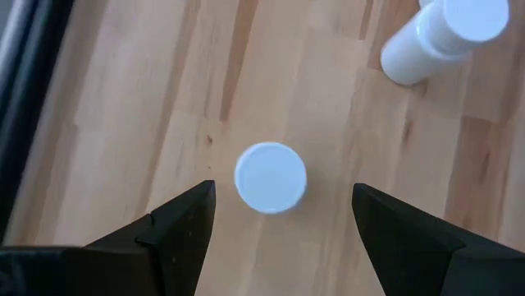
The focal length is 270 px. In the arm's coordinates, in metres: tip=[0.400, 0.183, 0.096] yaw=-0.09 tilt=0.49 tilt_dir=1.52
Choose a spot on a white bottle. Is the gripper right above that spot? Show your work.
White bottle: at (454, 25)
Where the gripper would land: (286, 195)
Error right in the picture ≈ 0.090 m
Error up in the picture ≈ 0.088 m
Picture right, in the arm's axes = (cos(yaw), sin(yaw)) = (cos(-0.09), sin(-0.09)) = (0.996, -0.090)
Picture up, in the arm's axes = (-sin(yaw), cos(yaw)) = (0.090, 0.996)
Move = error right × picture right + error up × picture up = 0.090 × (0.996, -0.090) + 0.088 × (0.090, 0.996) = (0.098, 0.080) m
New position = tip + move = (0.400, 0.183) + (0.098, 0.080) = (0.498, 0.263) m
Distance to move = √(0.098² + 0.080²) = 0.127 m
Lined up (within 0.02 m)? 0.127 ≥ 0.02, so no
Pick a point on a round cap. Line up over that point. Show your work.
Round cap: at (271, 169)
Where the gripper would land: (286, 195)
Error right in the picture ≈ -0.007 m
Error up in the picture ≈ 0.012 m
Picture right, in the arm's axes = (cos(yaw), sin(yaw)) = (cos(-0.09), sin(-0.09)) = (0.996, -0.090)
Picture up, in the arm's axes = (-sin(yaw), cos(yaw)) = (0.090, 0.996)
Move = error right × picture right + error up × picture up = -0.007 × (0.996, -0.090) + 0.012 × (0.090, 0.996) = (-0.006, 0.013) m
New position = tip + move = (0.400, 0.183) + (-0.006, 0.013) = (0.394, 0.196) m
Distance to move = √((-0.006)² + 0.013²) = 0.014 m
Lined up before the move (within 0.02 m)? 0.014 < 0.02, so yes
